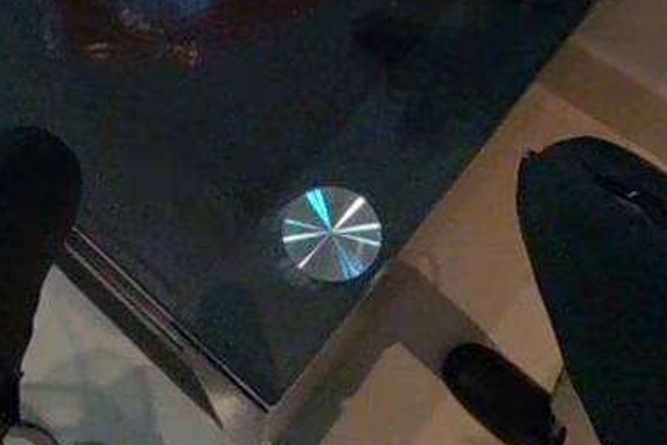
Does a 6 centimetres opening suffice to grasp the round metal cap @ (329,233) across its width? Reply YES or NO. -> YES
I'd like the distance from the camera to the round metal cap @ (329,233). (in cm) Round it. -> Somewhere near 20 centimetres.
